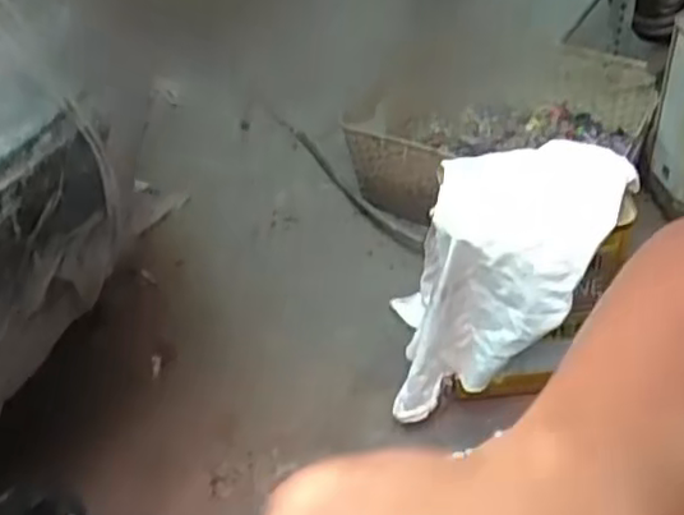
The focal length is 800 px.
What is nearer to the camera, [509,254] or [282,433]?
[509,254]

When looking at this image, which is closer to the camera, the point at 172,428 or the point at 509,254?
the point at 509,254

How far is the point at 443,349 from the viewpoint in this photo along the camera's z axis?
75.7cm

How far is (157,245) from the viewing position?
1.028 meters

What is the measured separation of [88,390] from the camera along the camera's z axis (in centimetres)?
90.7

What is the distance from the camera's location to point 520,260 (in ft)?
2.137

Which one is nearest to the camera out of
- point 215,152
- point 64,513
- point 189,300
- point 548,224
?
point 64,513

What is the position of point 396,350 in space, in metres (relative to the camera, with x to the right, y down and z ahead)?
(0.061, 0.104, 0.889)

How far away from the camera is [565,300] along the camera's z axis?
2.123 ft

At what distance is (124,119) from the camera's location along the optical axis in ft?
3.829

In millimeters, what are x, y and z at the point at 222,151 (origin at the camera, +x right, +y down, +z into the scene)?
(-178, -160, 1233)

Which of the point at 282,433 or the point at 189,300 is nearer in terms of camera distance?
the point at 282,433

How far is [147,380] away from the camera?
2.983 ft

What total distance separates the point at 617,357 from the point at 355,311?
706 mm

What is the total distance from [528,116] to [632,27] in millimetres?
174

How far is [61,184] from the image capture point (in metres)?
0.495

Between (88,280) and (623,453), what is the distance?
45.9cm

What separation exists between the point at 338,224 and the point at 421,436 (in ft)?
1.055

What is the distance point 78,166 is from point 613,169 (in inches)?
16.88

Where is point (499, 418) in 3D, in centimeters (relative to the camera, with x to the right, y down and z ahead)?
(16.3, 16.7, 81.4)

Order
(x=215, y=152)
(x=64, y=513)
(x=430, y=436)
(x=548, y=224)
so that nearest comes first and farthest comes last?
(x=64, y=513), (x=548, y=224), (x=430, y=436), (x=215, y=152)

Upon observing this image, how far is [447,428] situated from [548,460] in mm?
631

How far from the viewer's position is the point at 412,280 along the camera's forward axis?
945mm
